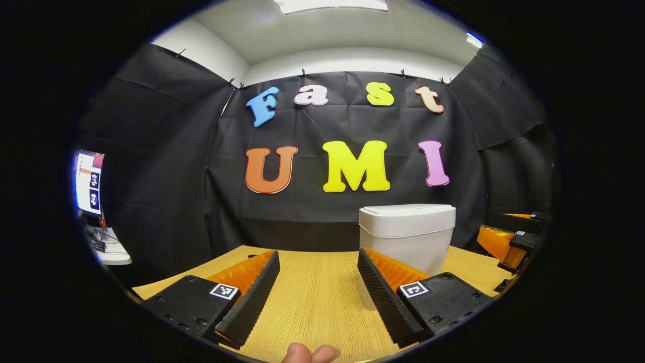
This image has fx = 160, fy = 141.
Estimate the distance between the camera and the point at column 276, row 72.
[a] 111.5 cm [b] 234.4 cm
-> a
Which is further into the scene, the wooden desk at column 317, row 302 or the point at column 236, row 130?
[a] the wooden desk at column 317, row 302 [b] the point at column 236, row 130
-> b
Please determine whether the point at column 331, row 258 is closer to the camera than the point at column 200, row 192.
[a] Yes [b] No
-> a
